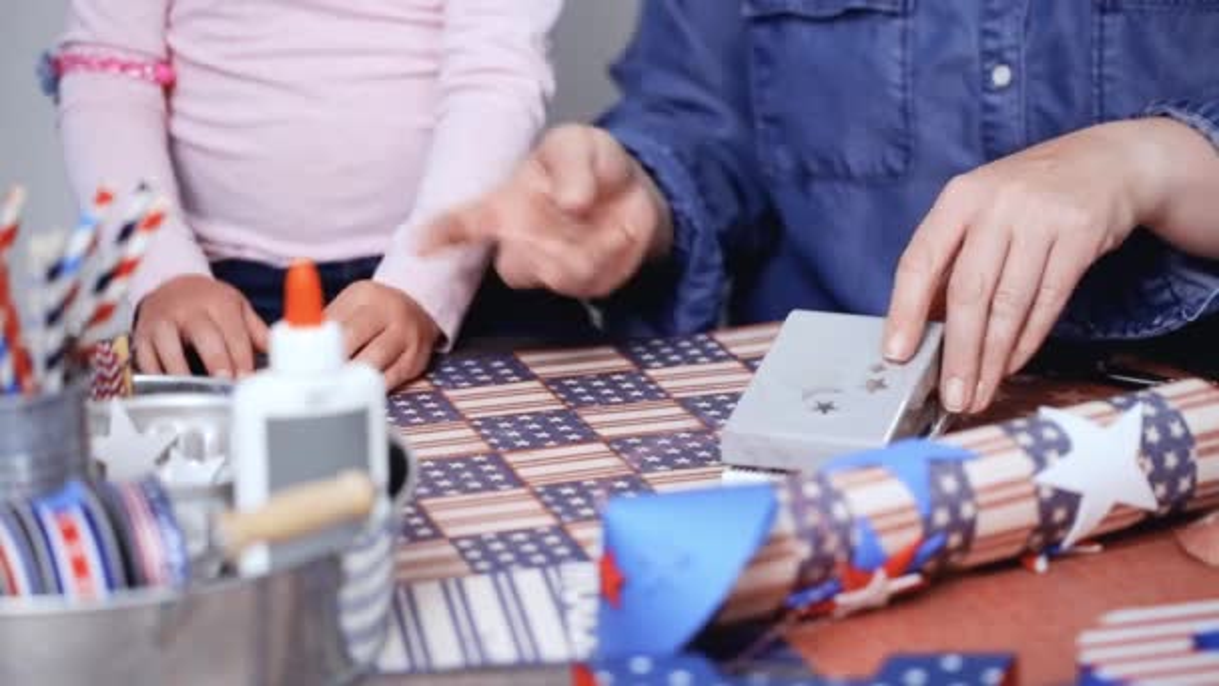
**Question:** How long do you think the white craft punch at (831, 396) is?
**Answer:** about 4.9 inches

**Question:** Ignore everything else; how wide is the white glue bottle at (305, 420)?
**Answer:** about 2.6 inches

**Question:** What's the camera's distance to the paper straw at (69, 287)?
**Answer:** about 43.8 inches

**Question:** How wide is the folded blue paper at (676, 564) from the gripper's point of view?
**Answer:** about 2.6 inches

**Question:** The white craft punch at (831, 396) width?
**Answer:** about 3.1 inches

